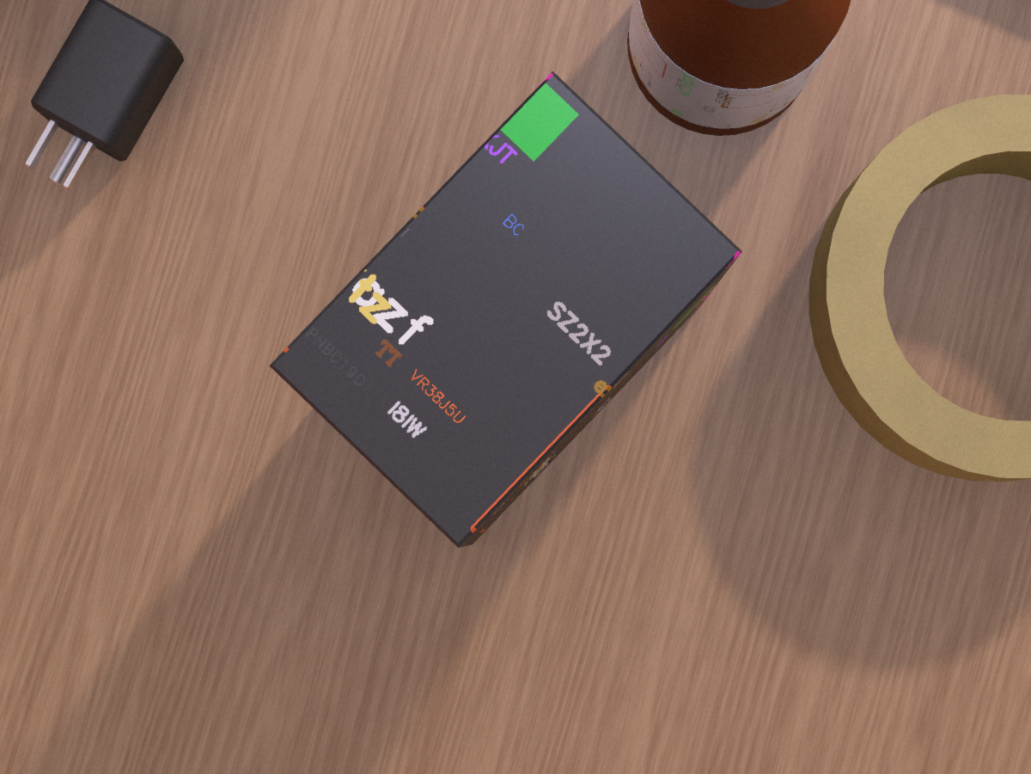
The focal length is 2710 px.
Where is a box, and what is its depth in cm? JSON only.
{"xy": [508, 311], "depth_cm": 64.7}
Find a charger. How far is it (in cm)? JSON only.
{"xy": [103, 88], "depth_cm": 77.8}
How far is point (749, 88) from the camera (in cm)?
72.4
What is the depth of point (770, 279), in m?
0.808
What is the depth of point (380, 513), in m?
0.805
